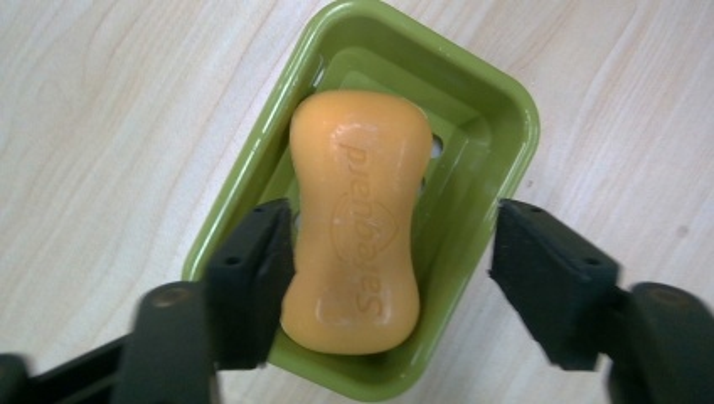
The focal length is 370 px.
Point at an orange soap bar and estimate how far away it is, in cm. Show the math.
Position in the image: (361, 130)
Opposite edges: (346, 352), (364, 92)
Apparent size = √((364 − 346)² + (352 − 92)²) = 261 px
Actual size ≈ 8.9 cm
Distance from the camera = focal length × actual size / apparent size = 370 × 8.9 / 261 = 12.6 cm
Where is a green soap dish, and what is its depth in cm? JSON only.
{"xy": [366, 49], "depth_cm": 14.6}
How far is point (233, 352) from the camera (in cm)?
7.1
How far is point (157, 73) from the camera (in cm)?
15.2
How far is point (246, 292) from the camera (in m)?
0.07
